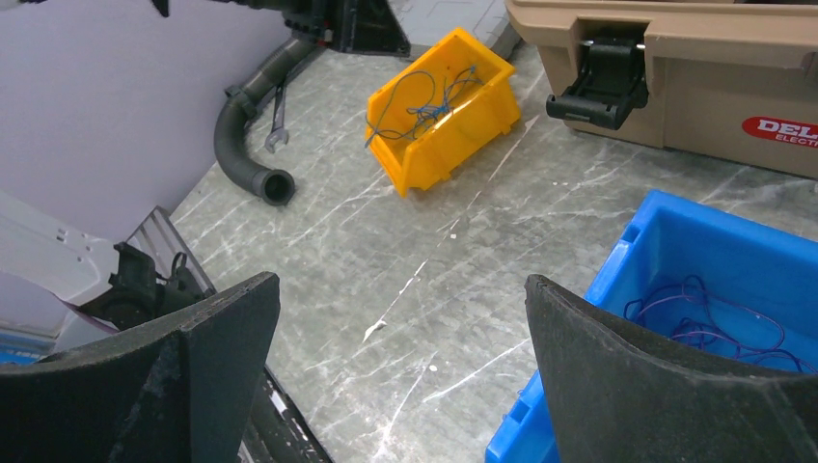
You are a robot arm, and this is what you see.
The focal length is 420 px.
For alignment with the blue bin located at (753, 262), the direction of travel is right.
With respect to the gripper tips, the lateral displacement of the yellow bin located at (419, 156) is 7 mm to the right.
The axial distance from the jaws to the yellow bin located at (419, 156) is 275 mm.
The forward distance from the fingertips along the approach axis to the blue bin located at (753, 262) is 70 mm.
